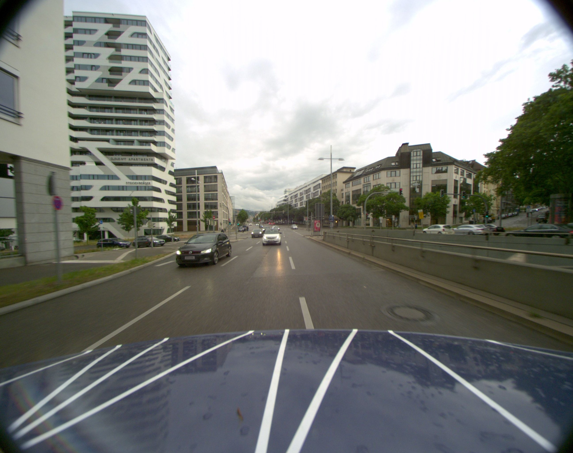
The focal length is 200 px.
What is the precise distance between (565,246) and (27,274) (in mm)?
23329

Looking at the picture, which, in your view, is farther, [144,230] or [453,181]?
[144,230]

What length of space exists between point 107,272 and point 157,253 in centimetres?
817

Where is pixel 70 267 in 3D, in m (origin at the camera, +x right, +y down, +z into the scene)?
(-10.49, 1.89, 9.74)

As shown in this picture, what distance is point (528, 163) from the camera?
21.3 m

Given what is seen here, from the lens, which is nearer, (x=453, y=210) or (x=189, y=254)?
(x=189, y=254)

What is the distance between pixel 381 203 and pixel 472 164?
54140 mm

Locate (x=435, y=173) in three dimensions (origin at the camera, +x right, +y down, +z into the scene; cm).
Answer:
(4217, -1564, 5754)

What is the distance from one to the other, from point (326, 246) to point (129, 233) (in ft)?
223

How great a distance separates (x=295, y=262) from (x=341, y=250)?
159 inches

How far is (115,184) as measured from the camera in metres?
57.3

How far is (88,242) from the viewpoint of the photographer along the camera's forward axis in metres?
42.1

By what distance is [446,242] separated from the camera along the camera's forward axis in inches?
620

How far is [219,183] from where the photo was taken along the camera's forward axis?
7788 cm

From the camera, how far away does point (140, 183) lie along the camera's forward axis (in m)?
57.8

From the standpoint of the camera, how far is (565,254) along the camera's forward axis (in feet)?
30.1

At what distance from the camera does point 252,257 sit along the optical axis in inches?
458

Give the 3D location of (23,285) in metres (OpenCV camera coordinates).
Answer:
(-8.83, 1.90, 6.74)

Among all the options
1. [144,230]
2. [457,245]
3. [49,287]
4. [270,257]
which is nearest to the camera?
[49,287]

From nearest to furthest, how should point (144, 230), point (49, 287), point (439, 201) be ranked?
point (49, 287) < point (439, 201) < point (144, 230)

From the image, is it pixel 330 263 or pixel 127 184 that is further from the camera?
pixel 127 184

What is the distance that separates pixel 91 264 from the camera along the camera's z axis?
34.9 feet

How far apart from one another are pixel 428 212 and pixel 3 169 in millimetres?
70432
